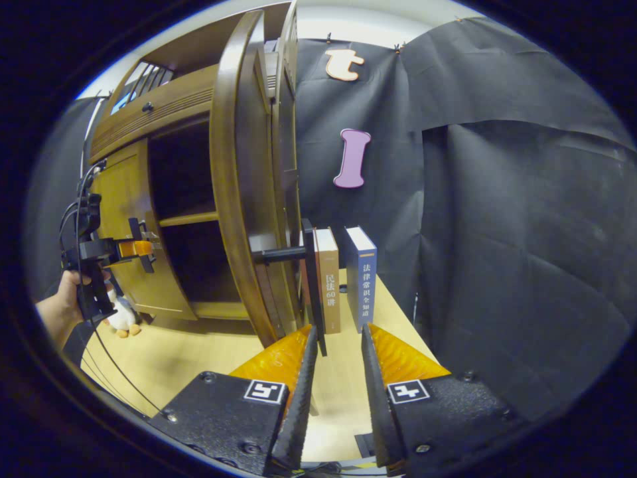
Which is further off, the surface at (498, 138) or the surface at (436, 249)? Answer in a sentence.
In terms of distance to the camera, between the surface at (498, 138) and the surface at (436, 249) the larger belongs to the surface at (436, 249).

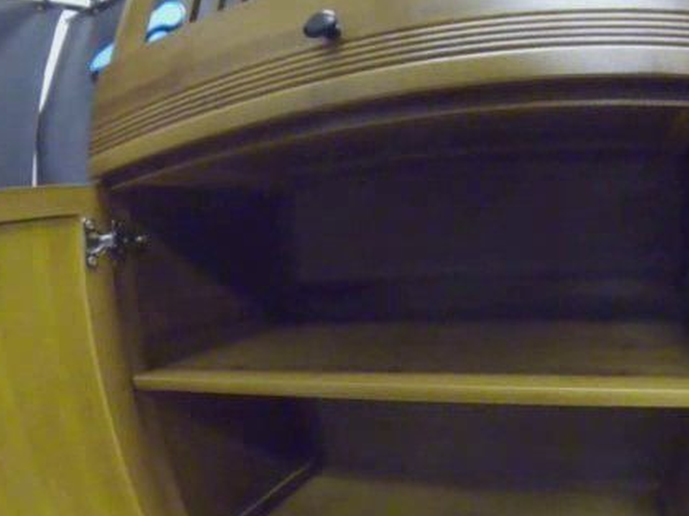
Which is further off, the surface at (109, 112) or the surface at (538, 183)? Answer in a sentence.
In terms of distance to the camera, between the surface at (109, 112) and the surface at (538, 183) the larger belongs to the surface at (538, 183).

